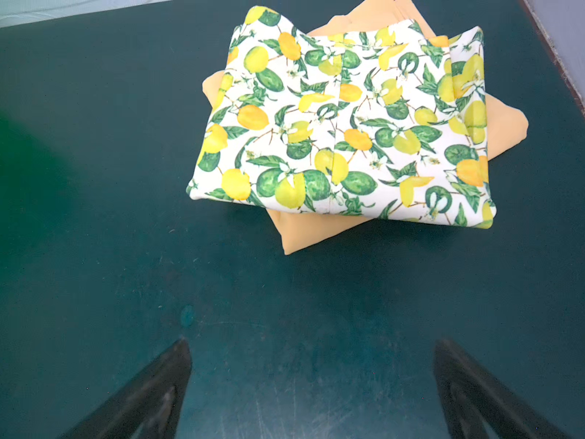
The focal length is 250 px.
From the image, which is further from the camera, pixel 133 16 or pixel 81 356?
pixel 133 16

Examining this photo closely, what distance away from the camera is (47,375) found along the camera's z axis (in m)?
0.214

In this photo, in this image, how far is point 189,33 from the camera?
319mm

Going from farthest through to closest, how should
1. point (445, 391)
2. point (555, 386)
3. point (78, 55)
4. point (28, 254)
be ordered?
1. point (78, 55)
2. point (28, 254)
3. point (555, 386)
4. point (445, 391)

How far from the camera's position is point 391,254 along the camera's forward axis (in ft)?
0.682

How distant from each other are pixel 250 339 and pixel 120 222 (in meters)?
0.164

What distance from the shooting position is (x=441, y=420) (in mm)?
170

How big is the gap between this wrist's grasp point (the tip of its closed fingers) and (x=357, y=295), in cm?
11.7

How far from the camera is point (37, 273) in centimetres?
24.2

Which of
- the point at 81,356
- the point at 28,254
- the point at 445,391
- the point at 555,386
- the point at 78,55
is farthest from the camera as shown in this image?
the point at 78,55

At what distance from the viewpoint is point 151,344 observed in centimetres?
21.0

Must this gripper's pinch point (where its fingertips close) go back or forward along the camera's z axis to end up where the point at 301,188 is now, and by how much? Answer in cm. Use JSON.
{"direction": "forward", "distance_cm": 8.4}

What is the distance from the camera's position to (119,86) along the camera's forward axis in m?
0.303

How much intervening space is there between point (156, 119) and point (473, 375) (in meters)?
0.328

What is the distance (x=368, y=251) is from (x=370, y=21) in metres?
0.246

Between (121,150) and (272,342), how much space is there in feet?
0.795

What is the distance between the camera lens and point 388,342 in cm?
18.9

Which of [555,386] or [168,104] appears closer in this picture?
[555,386]

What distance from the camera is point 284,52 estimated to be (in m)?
0.216

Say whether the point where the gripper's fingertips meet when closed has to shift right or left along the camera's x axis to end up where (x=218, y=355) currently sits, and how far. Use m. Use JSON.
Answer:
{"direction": "left", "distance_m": 0.063}

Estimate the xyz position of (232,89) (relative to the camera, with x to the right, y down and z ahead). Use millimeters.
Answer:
(-48, -100, 202)

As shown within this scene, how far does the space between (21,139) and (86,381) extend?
0.261m

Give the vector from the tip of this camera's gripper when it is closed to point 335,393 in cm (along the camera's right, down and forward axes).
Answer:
(2.7, 7.2, 8.8)

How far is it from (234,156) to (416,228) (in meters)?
0.164

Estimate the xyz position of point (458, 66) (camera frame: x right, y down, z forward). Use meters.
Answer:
(0.148, -0.128, 0.207)

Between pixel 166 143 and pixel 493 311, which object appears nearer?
pixel 493 311

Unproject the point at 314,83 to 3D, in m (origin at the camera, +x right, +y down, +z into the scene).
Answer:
(0.021, -0.114, 0.218)
